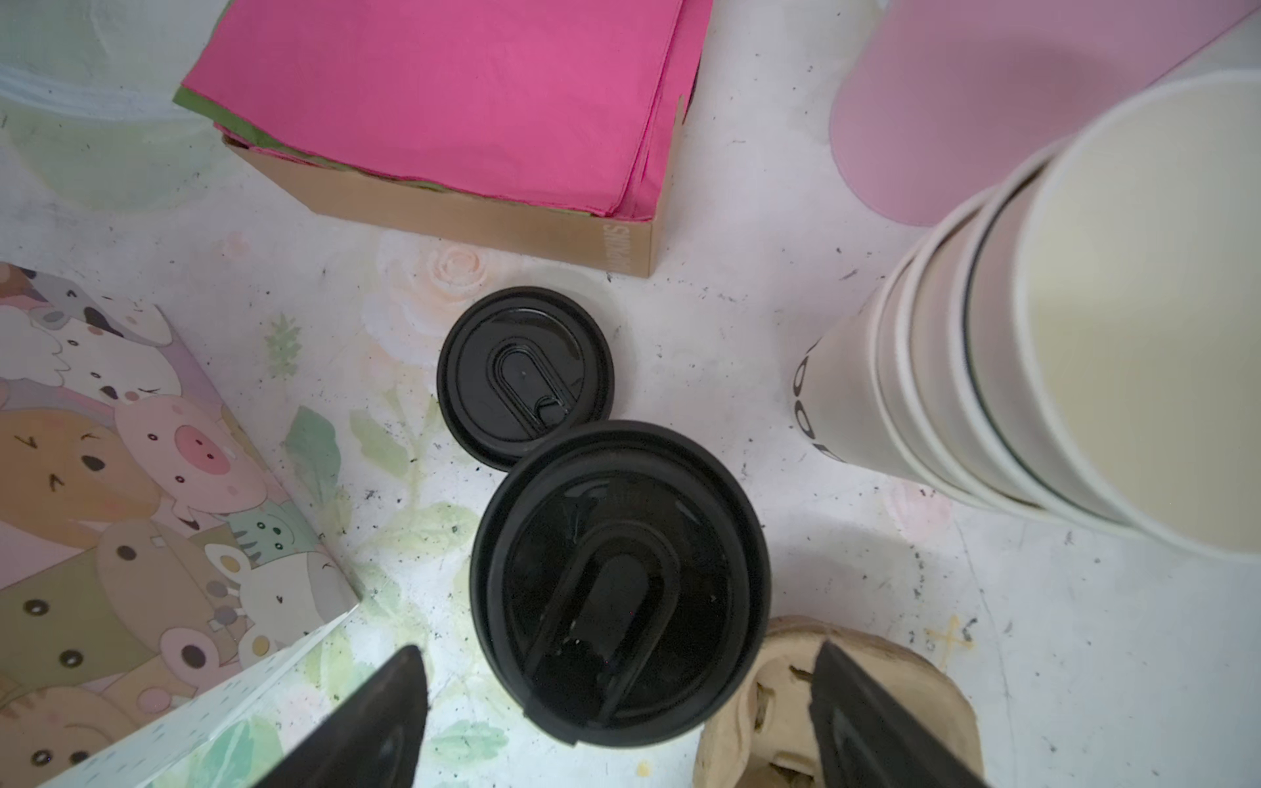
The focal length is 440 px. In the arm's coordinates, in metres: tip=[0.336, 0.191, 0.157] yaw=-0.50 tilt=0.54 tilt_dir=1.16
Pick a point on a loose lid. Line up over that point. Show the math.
Loose lid: at (525, 375)
Spot straight below the gripper: (626, 620)
Gap right in the image ≈ -0.053 m
Gap up in the image ≈ 0.076 m
Image right, in the arm's axes = (cos(yaw), sin(yaw)) = (cos(-0.50), sin(-0.50)) = (0.878, -0.479)
Image up, in the arm's axes = (-sin(yaw), cos(yaw)) = (0.479, 0.878)
Move = gap right × image right + gap up × image up = -0.053 × (0.878, -0.479) + 0.076 × (0.479, 0.878) = (-0.010, 0.092) m
Target = tip + move = (0.336, 0.191) + (-0.010, 0.092) = (0.326, 0.283) m
Distance to move = √((-0.010)² + 0.092²) = 0.093 m
Lined up to begin with (within 0.02 m)? 0.093 ≥ 0.02, so no
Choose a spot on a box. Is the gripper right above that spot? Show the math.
Box: at (477, 218)
Spot straight below the gripper: (626, 620)
Gap right in the image ≈ -0.081 m
Gap up in the image ≈ 0.152 m
Image right, in the arm's axes = (cos(yaw), sin(yaw)) = (cos(-0.50), sin(-0.50)) = (0.878, -0.479)
Image up, in the arm's axes = (-sin(yaw), cos(yaw)) = (0.479, 0.878)
Move = gap right × image right + gap up × image up = -0.081 × (0.878, -0.479) + 0.152 × (0.479, 0.878) = (0.002, 0.172) m
Target = tip + move = (0.336, 0.191) + (0.002, 0.172) = (0.338, 0.363) m
Distance to move = √(0.002² + 0.172²) = 0.172 m
Lined up (within 0.02 m)? 0.172 ≥ 0.02, so no
